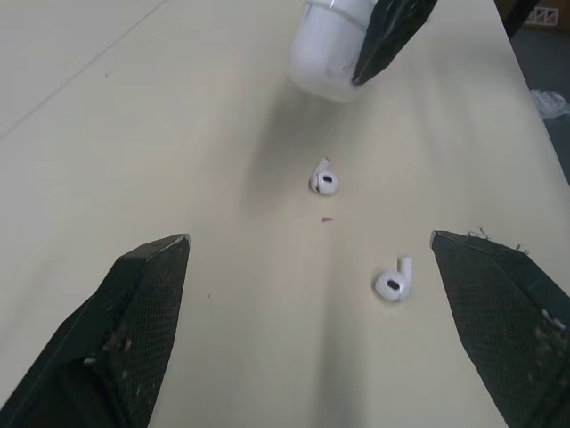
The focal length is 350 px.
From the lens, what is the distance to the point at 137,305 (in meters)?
0.066

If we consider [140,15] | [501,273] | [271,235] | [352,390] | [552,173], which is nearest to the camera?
[501,273]

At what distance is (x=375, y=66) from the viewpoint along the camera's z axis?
143mm

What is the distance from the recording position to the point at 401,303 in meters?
0.182

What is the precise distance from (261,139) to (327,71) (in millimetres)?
117

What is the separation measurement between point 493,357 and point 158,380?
0.230 ft

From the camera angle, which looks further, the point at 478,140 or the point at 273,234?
the point at 478,140

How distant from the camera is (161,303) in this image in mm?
77

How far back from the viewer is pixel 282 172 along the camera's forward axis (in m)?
0.233

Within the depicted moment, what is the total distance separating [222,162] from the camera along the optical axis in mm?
234

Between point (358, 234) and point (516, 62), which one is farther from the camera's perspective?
point (516, 62)

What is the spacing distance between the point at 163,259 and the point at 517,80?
391 mm

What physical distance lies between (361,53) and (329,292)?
0.374 feet

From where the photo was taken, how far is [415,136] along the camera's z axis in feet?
0.883

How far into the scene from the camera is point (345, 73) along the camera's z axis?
0.467 ft

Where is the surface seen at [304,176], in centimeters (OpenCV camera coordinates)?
(1.0, -2.5, 23.2)

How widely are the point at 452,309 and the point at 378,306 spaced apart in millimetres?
93

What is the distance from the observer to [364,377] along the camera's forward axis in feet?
0.518

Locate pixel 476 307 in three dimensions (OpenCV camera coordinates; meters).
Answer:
(0.042, 0.021, 0.079)

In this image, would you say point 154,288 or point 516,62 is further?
point 516,62

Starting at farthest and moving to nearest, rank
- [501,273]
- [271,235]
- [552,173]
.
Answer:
[552,173] > [271,235] > [501,273]

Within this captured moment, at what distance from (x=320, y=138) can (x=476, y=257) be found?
0.189 m

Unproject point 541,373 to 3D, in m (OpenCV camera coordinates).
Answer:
(0.043, 0.027, 0.060)
